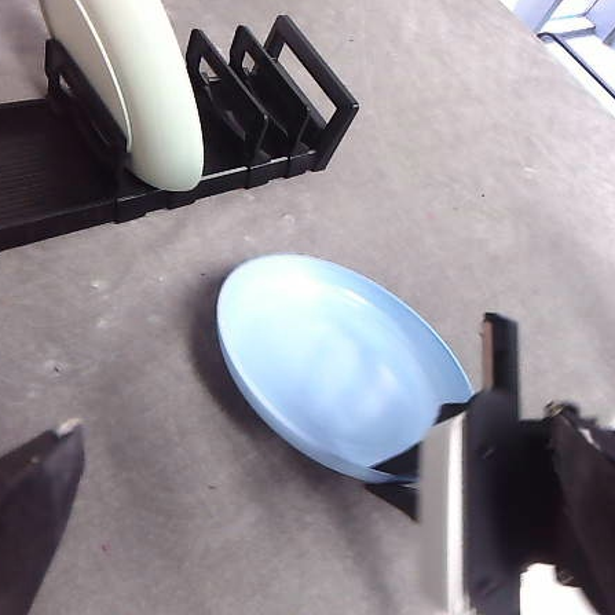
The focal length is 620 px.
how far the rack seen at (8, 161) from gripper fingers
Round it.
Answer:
The fingertips are 42cm from the rack seen at (8, 161).
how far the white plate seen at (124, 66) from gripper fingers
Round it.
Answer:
The fingertips are 29cm from the white plate seen at (124, 66).
